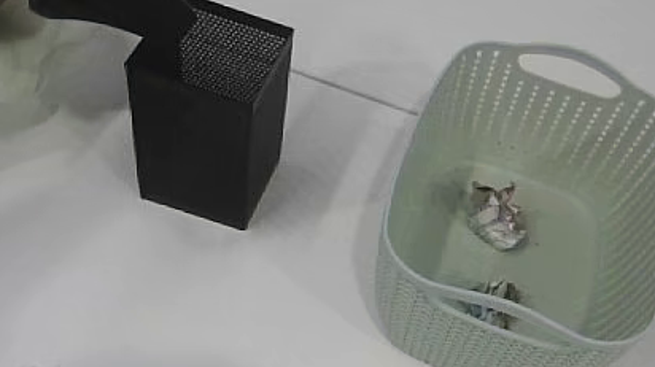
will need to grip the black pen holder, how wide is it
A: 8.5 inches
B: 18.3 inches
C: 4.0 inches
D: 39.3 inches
C

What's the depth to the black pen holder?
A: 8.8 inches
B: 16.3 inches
B

